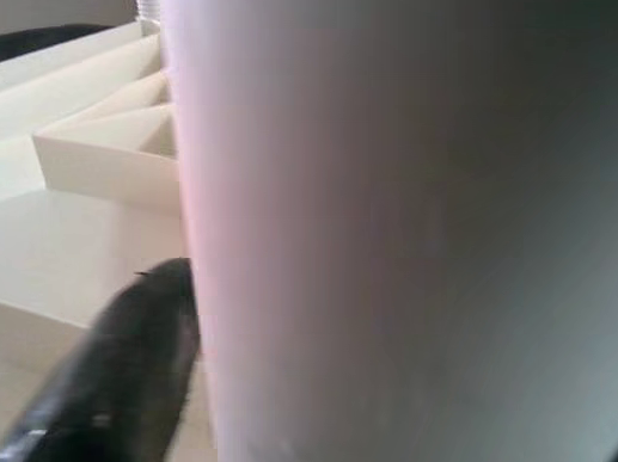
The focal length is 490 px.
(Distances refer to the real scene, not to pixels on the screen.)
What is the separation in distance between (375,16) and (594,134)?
23mm

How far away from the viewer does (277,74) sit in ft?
0.156

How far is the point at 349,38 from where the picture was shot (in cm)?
4.5

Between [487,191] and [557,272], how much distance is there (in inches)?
0.50

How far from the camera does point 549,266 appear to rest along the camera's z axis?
0.170 feet

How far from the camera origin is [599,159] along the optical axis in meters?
0.047

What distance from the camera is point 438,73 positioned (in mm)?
45

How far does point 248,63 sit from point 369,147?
1.5cm

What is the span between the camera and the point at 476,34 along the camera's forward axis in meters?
0.044

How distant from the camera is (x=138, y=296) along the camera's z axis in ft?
0.232

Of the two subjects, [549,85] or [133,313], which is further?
[133,313]

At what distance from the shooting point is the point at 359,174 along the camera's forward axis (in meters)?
0.050

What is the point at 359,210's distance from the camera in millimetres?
52

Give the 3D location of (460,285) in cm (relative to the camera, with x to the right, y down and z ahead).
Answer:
(1.6, 0.6, 5.3)

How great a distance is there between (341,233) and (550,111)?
23mm

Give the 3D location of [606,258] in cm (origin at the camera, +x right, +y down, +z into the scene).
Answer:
(3.1, 0.3, 5.2)

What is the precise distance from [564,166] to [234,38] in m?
0.035

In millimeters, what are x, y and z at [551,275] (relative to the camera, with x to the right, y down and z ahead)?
(26, 5, 52)

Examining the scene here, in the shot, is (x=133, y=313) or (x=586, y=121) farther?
(x=133, y=313)
